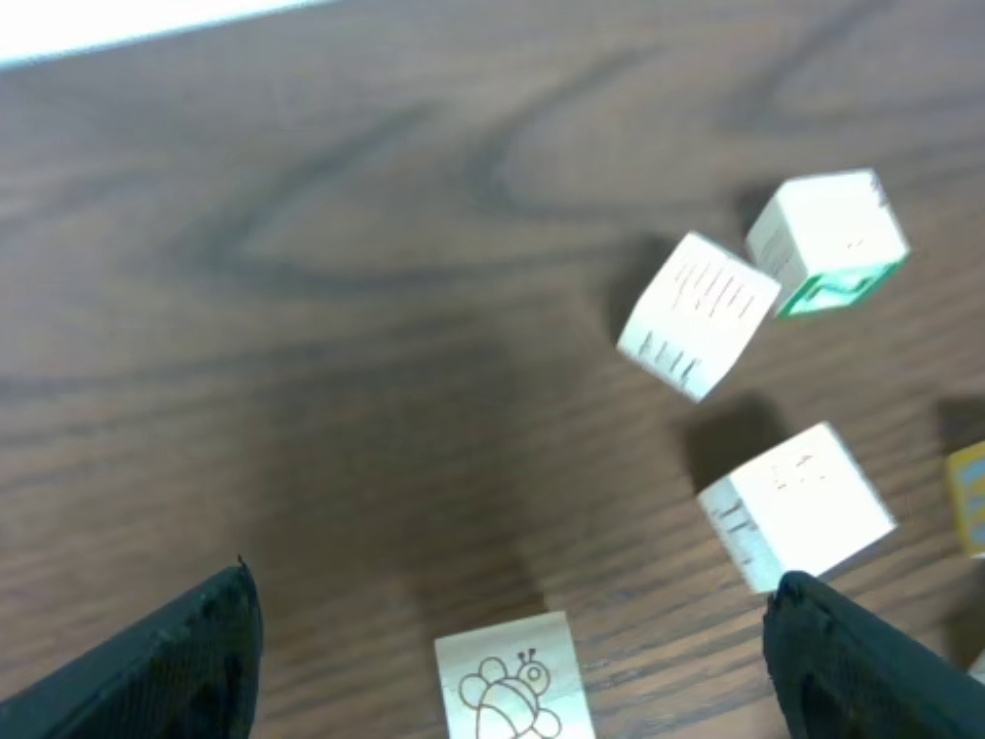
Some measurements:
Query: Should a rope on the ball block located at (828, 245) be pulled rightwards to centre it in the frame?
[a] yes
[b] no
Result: b
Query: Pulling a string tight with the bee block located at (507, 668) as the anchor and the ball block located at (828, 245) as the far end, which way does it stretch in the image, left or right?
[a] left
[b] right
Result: b
